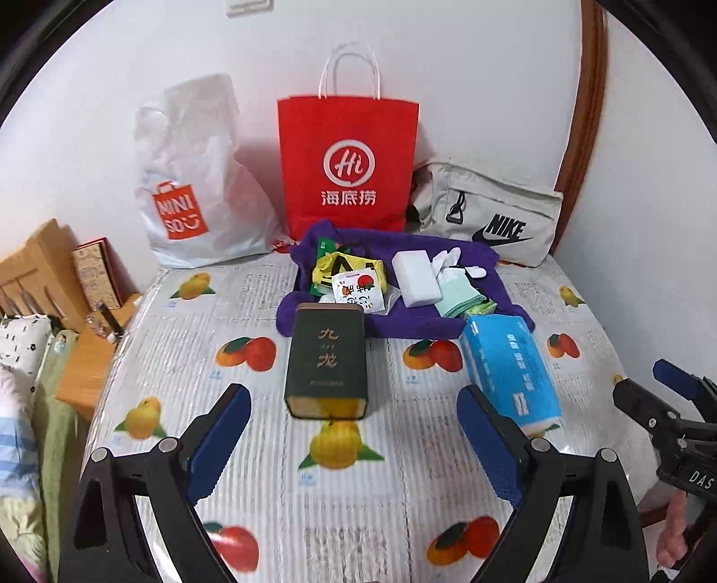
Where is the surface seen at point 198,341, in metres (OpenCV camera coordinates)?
(-0.221, 0.042, 0.345)

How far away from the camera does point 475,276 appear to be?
44.5 centimetres

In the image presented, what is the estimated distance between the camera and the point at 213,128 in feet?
0.92

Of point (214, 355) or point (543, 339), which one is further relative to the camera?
point (543, 339)

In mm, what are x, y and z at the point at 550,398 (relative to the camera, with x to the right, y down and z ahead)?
(223, 99, 244)

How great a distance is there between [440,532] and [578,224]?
798 mm

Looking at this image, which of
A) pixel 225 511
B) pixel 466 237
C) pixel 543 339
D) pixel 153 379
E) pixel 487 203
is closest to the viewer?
pixel 225 511

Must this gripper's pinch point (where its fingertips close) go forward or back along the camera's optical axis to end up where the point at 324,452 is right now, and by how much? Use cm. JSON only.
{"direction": "forward", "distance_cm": 13.0}

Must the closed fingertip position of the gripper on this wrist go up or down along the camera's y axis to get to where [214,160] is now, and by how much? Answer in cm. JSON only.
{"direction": "up", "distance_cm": 24.6}

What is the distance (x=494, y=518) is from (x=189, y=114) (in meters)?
0.60

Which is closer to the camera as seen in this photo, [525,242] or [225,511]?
[225,511]

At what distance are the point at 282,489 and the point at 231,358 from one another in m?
0.18

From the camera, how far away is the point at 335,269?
1.332 feet

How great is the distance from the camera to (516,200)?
1.479ft

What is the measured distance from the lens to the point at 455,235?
494 mm

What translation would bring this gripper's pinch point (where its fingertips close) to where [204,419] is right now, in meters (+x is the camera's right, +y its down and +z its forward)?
(-0.052, 0.003, -0.050)

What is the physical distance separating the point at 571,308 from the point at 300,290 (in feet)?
1.72

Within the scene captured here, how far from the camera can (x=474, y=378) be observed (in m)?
0.32

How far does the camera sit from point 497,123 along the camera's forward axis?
1.510ft

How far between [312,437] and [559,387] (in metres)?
0.35

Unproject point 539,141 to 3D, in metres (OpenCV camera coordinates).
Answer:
(0.475, -0.435, 0.483)

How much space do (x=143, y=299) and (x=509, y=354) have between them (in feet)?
1.90

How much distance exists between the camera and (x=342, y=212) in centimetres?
48.0

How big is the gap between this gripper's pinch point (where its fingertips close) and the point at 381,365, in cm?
21.5

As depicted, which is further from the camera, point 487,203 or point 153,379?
point 487,203

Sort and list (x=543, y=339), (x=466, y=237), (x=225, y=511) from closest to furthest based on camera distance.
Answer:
1. (x=225, y=511)
2. (x=543, y=339)
3. (x=466, y=237)

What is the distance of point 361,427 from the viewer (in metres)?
0.28
